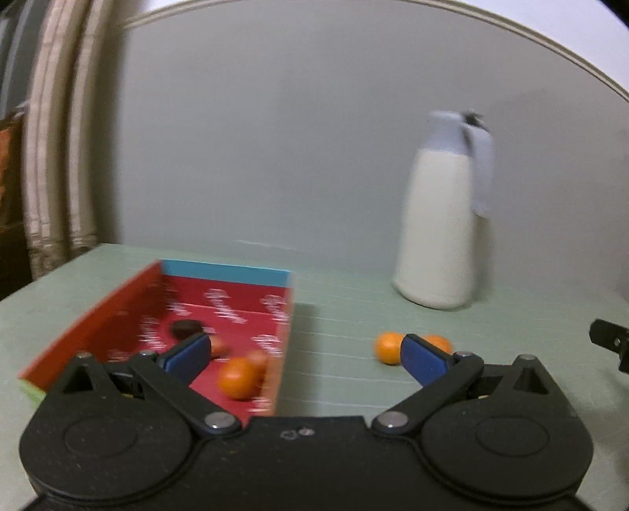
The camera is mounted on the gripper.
Looking at this photo, what's the depth of the point at [499, 217]? Answer in m.
Approximately 0.481 m.
Is it the point at [161, 465] or the point at [394, 400] that's farther from the camera?
The point at [394, 400].
I want to know how far the point at [226, 293] is from the point at [162, 43]. Answer in m.
Approximately 0.568 m.
What distance is the point at [67, 173] from the camera at? Answer in m.
Approximately 0.446 m.
